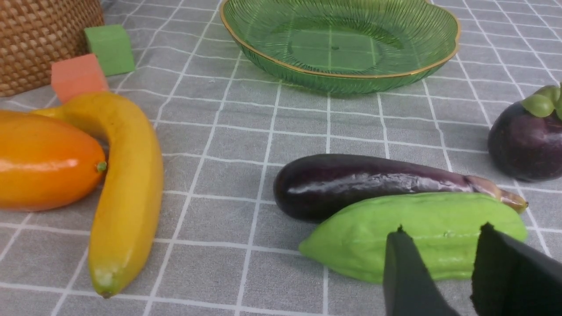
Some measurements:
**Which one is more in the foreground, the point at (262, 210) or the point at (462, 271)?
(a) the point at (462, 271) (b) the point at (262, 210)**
(a)

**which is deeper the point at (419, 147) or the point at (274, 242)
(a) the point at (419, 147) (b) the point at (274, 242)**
(a)

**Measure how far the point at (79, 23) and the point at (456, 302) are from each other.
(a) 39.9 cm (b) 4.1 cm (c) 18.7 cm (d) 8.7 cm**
(a)

